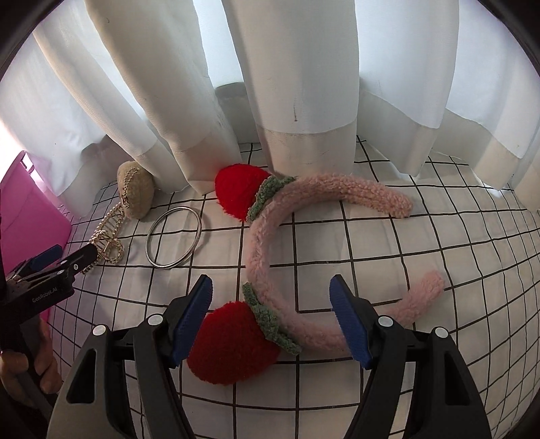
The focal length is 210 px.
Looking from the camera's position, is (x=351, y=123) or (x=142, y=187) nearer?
(x=351, y=123)

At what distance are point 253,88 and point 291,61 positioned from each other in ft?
0.130

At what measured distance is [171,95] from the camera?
11.9 cm

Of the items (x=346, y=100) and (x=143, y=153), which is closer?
(x=346, y=100)

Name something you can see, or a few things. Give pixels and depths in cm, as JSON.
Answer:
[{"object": "headband", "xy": [263, 243], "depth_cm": 14.7}]

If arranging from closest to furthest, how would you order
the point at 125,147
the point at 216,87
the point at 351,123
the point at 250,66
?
the point at 250,66 → the point at 351,123 → the point at 125,147 → the point at 216,87

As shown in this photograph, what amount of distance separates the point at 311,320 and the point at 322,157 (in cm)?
13.0

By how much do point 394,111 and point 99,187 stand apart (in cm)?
47.7

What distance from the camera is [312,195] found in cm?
18.0

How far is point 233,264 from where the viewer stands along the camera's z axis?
17.6cm

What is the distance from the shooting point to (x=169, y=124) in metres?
0.139

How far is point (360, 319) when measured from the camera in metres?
0.076

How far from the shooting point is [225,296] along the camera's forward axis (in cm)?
16.3

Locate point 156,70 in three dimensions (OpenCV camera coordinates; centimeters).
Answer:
(-8.1, -11.3, 9.7)

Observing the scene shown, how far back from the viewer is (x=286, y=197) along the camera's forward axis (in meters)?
0.167

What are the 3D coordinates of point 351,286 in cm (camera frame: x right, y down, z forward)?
(6.3, 4.4, 15.1)

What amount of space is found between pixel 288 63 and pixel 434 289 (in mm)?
183

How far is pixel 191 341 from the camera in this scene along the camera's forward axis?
78 millimetres
